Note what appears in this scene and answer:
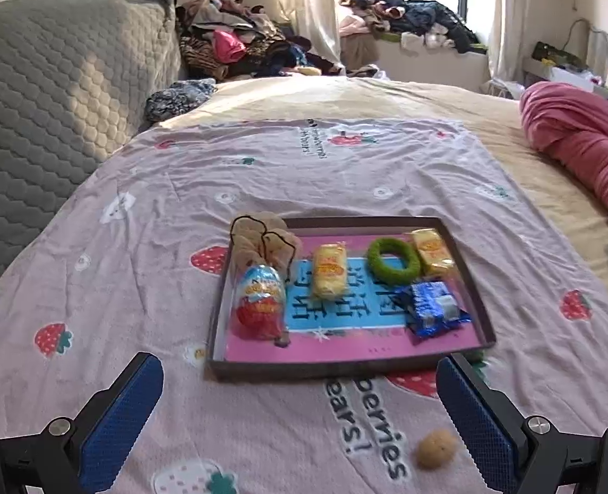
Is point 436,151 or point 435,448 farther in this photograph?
point 436,151

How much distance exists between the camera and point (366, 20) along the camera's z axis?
2157 millimetres

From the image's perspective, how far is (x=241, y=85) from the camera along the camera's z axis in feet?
4.562

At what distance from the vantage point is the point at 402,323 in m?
0.357

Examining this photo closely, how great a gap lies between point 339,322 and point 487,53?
3.040 meters

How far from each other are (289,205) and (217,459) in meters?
0.386

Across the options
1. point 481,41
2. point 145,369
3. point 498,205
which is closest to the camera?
point 145,369

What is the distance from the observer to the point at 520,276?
15.75 inches

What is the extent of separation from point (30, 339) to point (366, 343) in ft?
1.439

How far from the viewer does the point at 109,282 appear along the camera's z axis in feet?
1.336

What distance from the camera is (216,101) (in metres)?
1.177

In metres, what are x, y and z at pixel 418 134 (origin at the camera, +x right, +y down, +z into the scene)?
(0.300, -0.296, 0.790)

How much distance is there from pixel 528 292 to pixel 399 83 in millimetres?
1324

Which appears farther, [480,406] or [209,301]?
[209,301]

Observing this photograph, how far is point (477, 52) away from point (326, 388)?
310.9 cm

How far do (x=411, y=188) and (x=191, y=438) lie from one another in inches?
20.25

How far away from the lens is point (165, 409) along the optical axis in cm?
27.5

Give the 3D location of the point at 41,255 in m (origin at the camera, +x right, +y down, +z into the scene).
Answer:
(-0.453, 0.009, 0.433)

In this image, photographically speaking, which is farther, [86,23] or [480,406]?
[86,23]

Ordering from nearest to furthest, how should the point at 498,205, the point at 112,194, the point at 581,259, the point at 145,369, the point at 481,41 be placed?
the point at 145,369 → the point at 581,259 → the point at 498,205 → the point at 112,194 → the point at 481,41

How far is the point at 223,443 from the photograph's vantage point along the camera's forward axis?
25.3 centimetres

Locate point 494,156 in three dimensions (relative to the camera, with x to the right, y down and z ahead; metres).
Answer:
(0.481, -0.233, 0.708)

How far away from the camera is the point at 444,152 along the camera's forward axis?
0.700m
